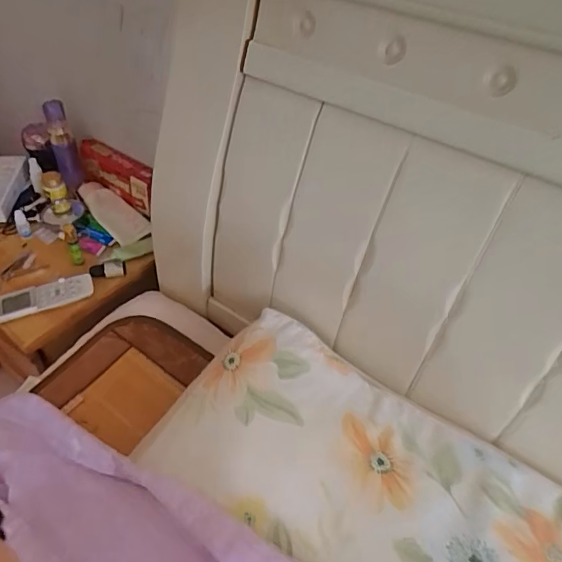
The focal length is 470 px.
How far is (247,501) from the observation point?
472 mm

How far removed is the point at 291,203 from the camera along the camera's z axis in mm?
566

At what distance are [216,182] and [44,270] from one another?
0.392m

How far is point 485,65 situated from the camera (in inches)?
16.70

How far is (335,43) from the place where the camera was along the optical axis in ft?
1.580

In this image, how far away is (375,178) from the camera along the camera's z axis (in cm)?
51.1

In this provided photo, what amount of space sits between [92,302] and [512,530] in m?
0.641

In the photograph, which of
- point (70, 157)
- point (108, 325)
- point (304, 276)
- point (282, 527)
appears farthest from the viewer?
point (70, 157)

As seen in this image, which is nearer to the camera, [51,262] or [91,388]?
[91,388]

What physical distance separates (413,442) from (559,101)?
14.10 inches

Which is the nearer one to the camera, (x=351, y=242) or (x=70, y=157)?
(x=351, y=242)

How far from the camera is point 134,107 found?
0.882 metres

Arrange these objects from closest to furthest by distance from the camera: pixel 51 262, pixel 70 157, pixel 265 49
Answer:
1. pixel 265 49
2. pixel 51 262
3. pixel 70 157

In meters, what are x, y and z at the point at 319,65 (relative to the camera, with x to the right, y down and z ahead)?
(0.040, -0.228, 0.499)

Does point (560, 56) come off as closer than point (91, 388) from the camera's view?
Yes

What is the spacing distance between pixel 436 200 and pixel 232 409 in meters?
0.306

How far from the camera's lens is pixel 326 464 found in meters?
0.488

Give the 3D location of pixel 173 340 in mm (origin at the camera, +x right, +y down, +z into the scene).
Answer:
(-158, 86, 685)

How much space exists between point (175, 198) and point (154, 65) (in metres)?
0.260

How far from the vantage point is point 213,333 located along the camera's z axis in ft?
2.321

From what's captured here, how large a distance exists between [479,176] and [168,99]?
1.938ft

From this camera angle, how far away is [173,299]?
763mm

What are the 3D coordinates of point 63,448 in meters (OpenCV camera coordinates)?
(-0.260, 0.201, 0.557)
